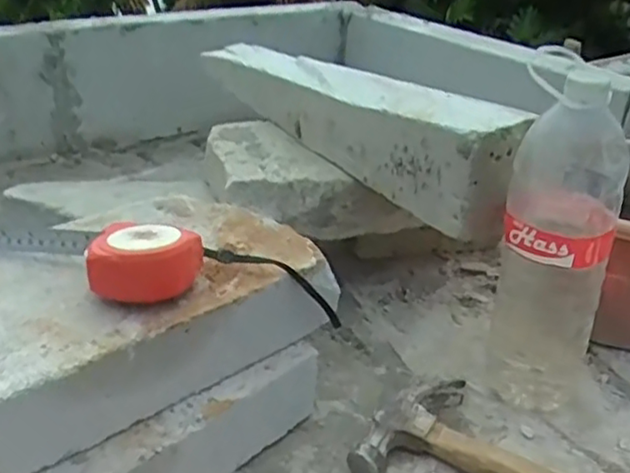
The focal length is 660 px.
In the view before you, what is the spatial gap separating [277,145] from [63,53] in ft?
1.656

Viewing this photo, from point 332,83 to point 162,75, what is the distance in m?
0.522

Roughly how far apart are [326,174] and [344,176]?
2.2 centimetres

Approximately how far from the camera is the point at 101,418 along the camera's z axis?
0.463 m

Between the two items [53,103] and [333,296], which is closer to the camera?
[333,296]

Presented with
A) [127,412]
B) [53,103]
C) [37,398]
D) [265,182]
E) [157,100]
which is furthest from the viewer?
[157,100]

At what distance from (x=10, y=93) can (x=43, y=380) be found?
778 millimetres

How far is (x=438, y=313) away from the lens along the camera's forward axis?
0.762 m

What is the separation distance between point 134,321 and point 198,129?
81.4 centimetres

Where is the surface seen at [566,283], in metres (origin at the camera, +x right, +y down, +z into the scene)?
(0.211, 0.040, 0.557)

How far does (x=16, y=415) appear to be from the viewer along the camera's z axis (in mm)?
412

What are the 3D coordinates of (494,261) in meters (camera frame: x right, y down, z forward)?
(0.231, 0.033, 0.854)

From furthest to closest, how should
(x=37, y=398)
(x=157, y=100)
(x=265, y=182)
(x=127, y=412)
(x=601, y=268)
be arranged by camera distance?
(x=157, y=100) > (x=265, y=182) > (x=601, y=268) > (x=127, y=412) > (x=37, y=398)

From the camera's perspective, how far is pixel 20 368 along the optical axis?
42.8 cm

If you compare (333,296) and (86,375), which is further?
(333,296)

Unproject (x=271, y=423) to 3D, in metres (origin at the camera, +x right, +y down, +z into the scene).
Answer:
(-0.038, 0.162, 0.574)

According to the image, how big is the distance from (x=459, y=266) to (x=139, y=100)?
0.681m

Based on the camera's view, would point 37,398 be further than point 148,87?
No

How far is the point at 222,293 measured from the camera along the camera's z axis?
20.52 inches

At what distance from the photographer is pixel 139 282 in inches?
18.94

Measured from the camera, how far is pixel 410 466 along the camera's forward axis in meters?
0.568

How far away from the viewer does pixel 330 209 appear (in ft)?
2.440

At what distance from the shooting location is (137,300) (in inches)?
19.14
